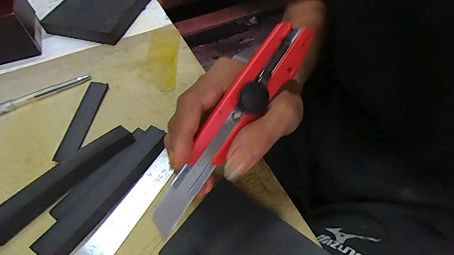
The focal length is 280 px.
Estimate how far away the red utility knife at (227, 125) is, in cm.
19.2
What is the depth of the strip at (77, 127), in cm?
32.3
